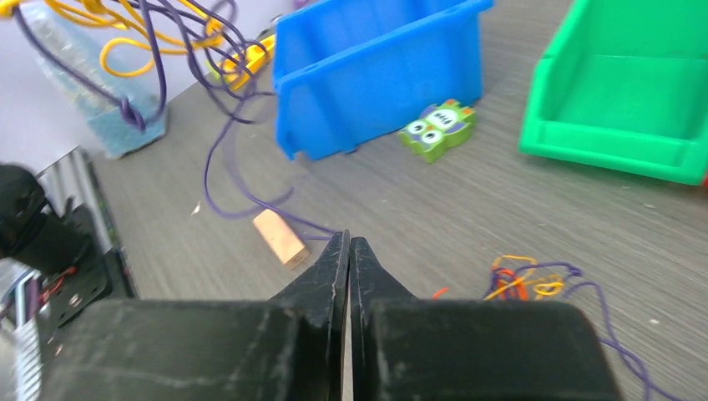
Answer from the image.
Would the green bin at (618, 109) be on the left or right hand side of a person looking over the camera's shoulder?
Right.
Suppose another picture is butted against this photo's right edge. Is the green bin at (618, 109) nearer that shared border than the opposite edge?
Yes.
